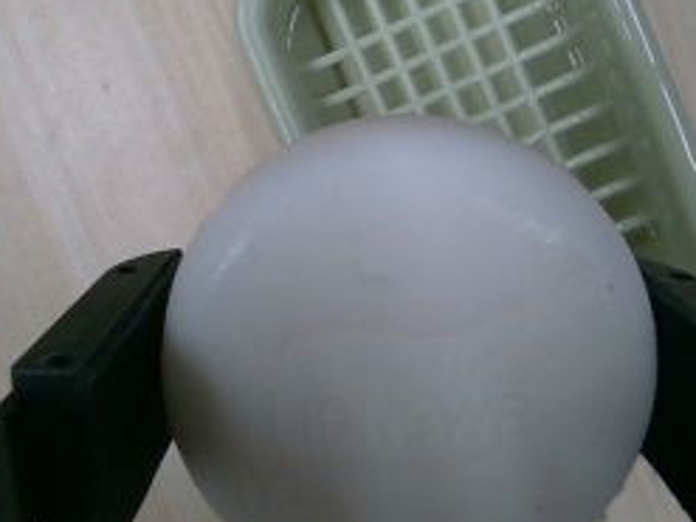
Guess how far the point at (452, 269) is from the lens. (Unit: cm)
Estimated at 6.9 centimeters.
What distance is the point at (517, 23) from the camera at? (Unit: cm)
14.7 centimeters from the camera.
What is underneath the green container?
The green container is on a light wood-grain surface.
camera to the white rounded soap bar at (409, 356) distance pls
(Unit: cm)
About 6.9 centimeters from the camera.
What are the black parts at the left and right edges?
The gripper's jaws
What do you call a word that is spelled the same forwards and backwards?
A word spelled the same forwards and backwards is called a palindrome.
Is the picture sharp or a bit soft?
The picture is a bit soft and grainy, with little fine detail.
